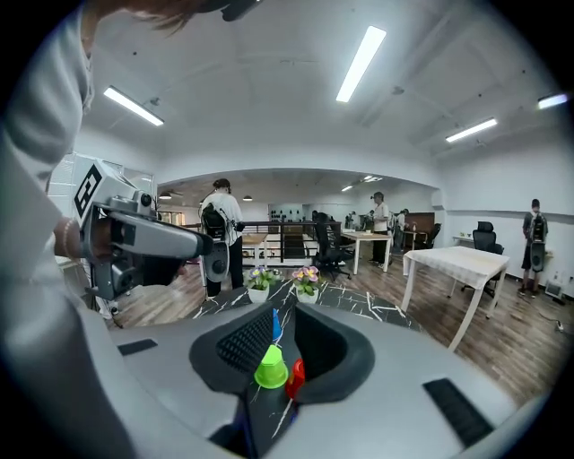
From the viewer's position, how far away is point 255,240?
200.3 cm

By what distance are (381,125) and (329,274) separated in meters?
3.629

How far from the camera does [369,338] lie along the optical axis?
5.1 cm

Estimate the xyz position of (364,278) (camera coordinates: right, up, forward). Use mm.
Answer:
(1402, -751, 2169)

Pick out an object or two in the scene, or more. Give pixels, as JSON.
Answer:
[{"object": "red cup", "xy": [296, 376]}, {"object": "green cup", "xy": [272, 367]}]

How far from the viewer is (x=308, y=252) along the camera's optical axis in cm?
328.5

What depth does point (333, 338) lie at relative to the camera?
63mm

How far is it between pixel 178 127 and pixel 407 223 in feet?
23.234

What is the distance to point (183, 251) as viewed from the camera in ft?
0.346

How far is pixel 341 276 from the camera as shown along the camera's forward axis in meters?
2.312

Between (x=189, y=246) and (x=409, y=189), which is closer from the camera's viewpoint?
(x=189, y=246)

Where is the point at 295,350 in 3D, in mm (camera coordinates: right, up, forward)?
(25, -295, 288)

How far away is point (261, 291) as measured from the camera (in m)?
0.480

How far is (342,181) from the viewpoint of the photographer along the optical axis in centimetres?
471.4

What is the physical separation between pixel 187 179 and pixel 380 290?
4.369 meters

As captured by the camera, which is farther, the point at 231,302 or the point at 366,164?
the point at 366,164

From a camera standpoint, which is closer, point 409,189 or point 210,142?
point 210,142

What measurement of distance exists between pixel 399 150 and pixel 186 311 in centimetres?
524.7
